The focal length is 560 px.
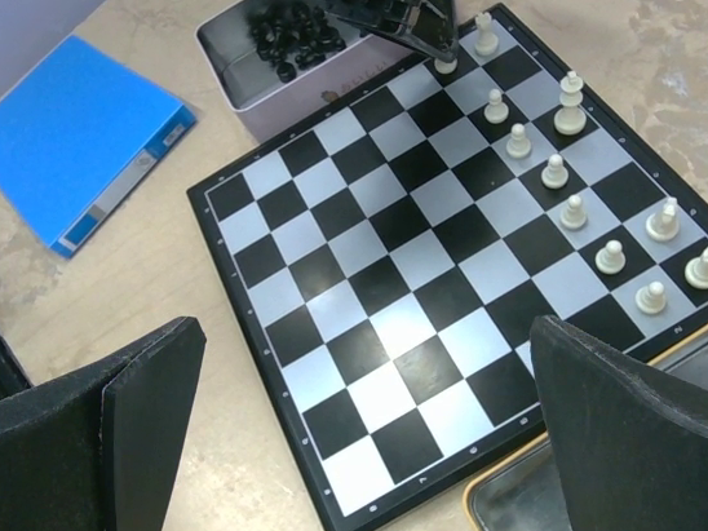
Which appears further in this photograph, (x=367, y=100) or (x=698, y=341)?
(x=367, y=100)

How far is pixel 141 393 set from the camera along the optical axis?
4.36 inches

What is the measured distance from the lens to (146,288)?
16.97 inches

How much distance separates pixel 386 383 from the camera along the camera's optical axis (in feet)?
1.084

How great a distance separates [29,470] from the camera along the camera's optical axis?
0.248 ft

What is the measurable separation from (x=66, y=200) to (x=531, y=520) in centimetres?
42.3

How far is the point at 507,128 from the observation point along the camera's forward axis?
1.235 feet

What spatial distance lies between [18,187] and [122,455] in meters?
0.487

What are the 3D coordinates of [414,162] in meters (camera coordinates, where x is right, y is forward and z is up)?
(0.042, 0.387, 0.071)

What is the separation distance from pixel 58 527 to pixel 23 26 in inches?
25.88

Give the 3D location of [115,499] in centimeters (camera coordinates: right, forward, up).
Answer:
(-4.2, 10.0, -4.2)

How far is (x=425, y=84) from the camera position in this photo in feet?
1.352

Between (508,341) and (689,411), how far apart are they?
9.53 inches

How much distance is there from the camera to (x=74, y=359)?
0.425 meters

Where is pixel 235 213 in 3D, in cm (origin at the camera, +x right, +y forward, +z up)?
(-8.6, 41.4, 3.8)

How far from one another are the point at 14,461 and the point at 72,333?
402 mm

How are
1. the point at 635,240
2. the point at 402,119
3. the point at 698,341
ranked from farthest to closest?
the point at 402,119, the point at 635,240, the point at 698,341

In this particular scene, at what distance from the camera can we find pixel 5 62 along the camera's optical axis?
59.8cm

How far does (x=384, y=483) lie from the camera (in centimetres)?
30.7

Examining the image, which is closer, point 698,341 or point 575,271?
point 698,341

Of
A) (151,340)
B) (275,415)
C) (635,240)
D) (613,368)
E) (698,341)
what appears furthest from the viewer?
(275,415)

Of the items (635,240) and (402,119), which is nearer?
(635,240)

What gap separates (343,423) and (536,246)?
0.157 meters
